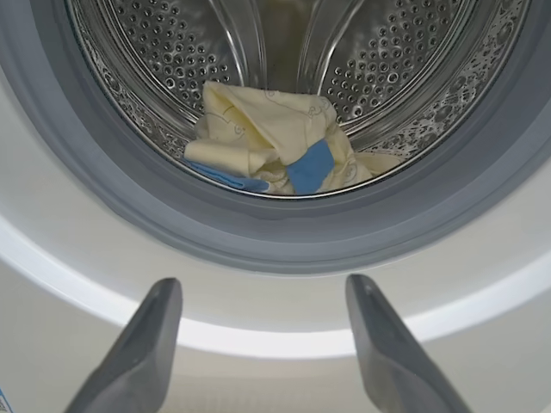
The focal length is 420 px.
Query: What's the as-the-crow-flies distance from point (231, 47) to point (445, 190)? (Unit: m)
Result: 0.314 m
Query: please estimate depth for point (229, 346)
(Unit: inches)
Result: 12.2 in
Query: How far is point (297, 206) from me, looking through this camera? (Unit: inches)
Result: 12.7 in
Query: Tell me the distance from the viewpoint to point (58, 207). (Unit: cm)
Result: 24.5 cm
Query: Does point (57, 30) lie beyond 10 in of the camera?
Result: no
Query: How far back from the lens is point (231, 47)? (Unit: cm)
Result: 47.2 cm
